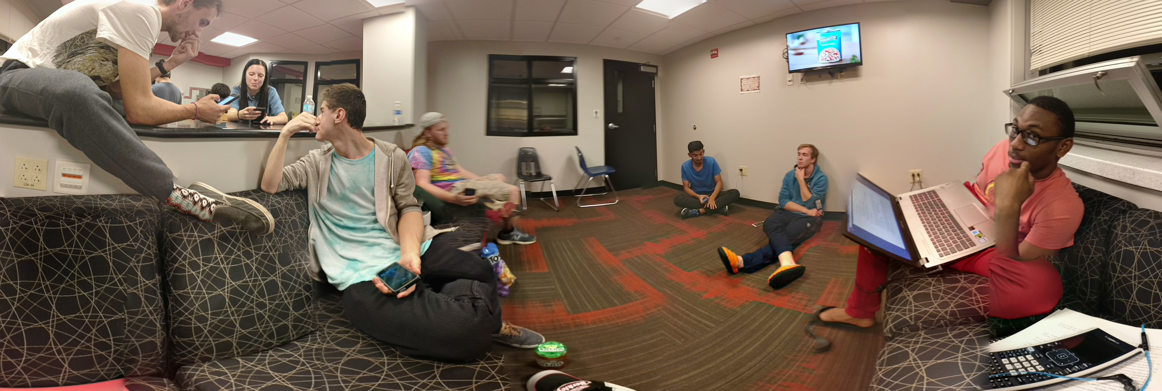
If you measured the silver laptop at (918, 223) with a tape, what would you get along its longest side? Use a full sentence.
Based on the photo, the length of the silver laptop at (918, 223) is estimated at 0.44 metres.
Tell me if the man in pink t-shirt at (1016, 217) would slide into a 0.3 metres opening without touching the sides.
no
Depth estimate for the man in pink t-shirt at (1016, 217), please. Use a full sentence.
The photo places the man in pink t-shirt at (1016, 217) at a depth of 1.30 metres.
